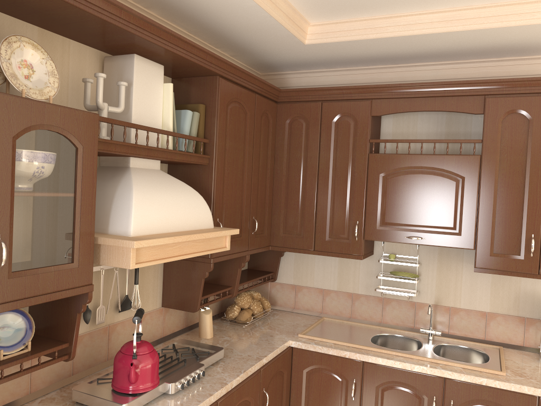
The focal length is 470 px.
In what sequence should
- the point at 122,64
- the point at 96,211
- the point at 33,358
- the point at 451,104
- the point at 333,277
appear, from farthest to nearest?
1. the point at 333,277
2. the point at 451,104
3. the point at 122,64
4. the point at 96,211
5. the point at 33,358

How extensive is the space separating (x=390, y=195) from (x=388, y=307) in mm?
773

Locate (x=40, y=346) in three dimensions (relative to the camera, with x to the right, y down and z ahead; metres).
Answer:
(-0.80, 0.50, 1.63)

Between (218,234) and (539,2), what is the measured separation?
1791 millimetres

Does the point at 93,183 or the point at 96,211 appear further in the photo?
the point at 96,211

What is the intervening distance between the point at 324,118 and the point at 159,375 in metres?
1.73

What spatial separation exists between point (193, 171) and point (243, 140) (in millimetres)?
367

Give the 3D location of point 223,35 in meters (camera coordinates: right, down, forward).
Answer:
(-0.26, -0.91, 2.54)

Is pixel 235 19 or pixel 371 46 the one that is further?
pixel 371 46

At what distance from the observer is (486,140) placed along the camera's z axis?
2.49 m

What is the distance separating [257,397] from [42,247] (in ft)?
4.24

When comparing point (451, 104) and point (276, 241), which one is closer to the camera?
point (451, 104)

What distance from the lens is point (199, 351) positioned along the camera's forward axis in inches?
88.7

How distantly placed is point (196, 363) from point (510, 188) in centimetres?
181

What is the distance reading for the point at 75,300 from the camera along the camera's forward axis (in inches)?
65.8

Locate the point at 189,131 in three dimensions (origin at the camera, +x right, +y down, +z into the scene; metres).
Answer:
(-0.39, -0.35, 2.27)

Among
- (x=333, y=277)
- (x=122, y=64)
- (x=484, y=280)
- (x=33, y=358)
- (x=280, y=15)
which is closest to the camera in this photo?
(x=33, y=358)

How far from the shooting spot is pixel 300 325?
295 centimetres

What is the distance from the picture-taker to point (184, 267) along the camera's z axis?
2.45 meters

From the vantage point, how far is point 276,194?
2999 mm

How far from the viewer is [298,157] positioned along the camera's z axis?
9.65 feet

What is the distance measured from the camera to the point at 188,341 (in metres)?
2.37

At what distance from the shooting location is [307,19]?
2.52m
